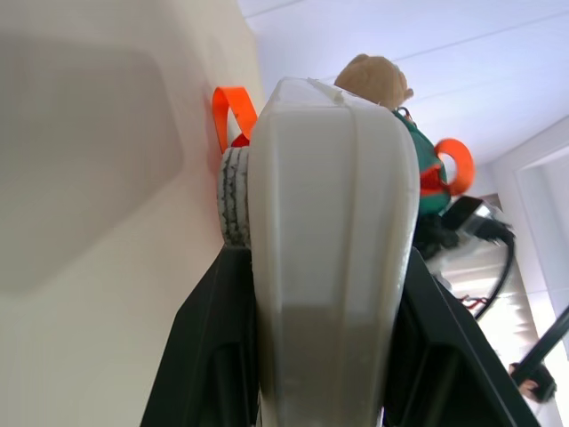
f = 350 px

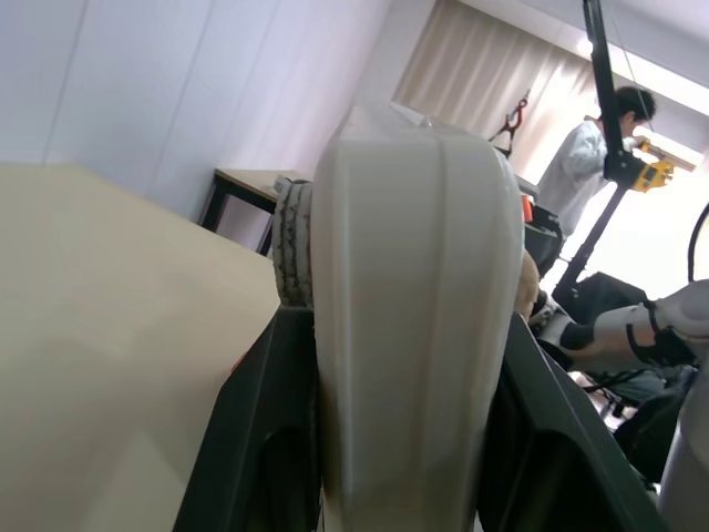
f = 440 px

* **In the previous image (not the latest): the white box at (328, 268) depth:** 5.8 cm
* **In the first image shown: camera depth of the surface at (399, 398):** 6.2 cm
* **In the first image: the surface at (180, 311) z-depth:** 6.2 cm
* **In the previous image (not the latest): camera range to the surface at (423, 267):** 6.9 cm
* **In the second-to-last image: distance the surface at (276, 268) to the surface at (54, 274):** 10.7 cm
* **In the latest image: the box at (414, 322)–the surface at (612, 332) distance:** 41.4 cm
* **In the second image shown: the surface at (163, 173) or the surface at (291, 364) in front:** the surface at (291, 364)
